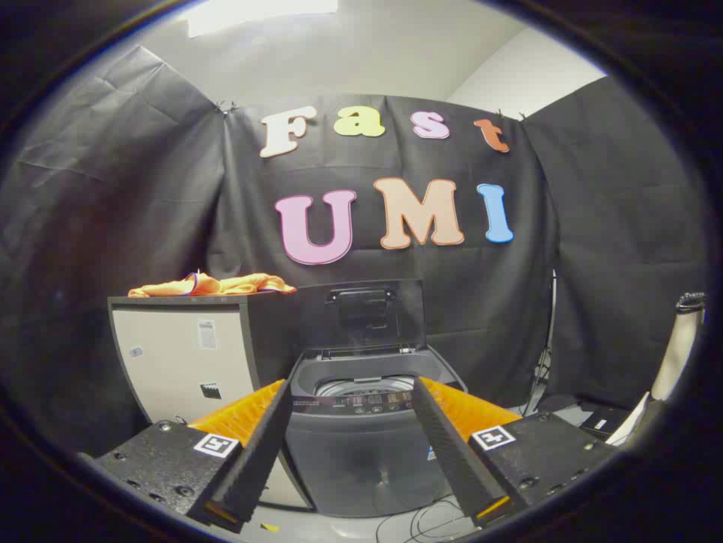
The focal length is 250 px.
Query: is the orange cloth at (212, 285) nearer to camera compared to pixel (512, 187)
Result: yes
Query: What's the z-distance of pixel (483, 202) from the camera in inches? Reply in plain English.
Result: The camera is 35.3 in from pixel (483, 202).
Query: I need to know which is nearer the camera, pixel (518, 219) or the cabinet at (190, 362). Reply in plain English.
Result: The cabinet at (190, 362) is closer to the camera.
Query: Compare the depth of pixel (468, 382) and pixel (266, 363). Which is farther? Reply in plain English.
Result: Pixel (468, 382), it's more distant.
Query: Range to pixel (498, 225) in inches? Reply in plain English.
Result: Somewhere near 35.3 in.
